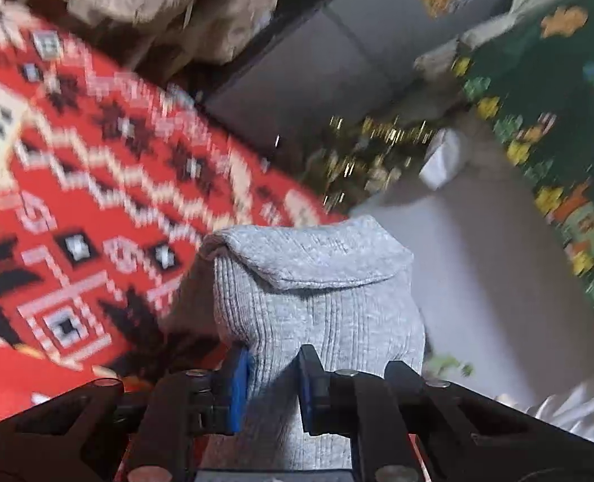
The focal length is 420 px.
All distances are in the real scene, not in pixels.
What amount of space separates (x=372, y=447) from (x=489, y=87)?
4.494ft

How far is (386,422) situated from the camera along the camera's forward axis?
73mm

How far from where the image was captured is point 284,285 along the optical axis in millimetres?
138

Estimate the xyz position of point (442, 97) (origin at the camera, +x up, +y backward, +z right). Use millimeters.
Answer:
(533, -1423, 541)

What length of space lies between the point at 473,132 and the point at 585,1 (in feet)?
2.22

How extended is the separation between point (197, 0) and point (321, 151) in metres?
0.82

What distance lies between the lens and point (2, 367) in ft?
0.54

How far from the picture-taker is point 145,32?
2.594 feet

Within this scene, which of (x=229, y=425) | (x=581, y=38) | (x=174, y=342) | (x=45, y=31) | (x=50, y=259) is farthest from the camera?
(x=581, y=38)

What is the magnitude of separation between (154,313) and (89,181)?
0.11 metres

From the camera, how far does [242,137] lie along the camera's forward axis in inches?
65.87

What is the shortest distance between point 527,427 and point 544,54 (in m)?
1.41

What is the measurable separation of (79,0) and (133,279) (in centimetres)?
67.6

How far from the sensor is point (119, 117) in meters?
0.35

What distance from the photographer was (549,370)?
3.042 feet

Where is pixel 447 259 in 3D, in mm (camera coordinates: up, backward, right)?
(-56, -1297, 488)

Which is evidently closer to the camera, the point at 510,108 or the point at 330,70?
the point at 510,108

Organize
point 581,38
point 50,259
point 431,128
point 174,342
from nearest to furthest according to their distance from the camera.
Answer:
point 50,259, point 174,342, point 581,38, point 431,128

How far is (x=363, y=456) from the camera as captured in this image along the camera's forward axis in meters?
0.06

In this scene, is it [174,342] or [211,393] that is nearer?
[211,393]

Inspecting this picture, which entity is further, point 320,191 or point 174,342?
point 320,191

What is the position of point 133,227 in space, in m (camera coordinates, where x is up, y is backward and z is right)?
(0.011, -0.297, -0.122)

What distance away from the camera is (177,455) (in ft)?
0.20
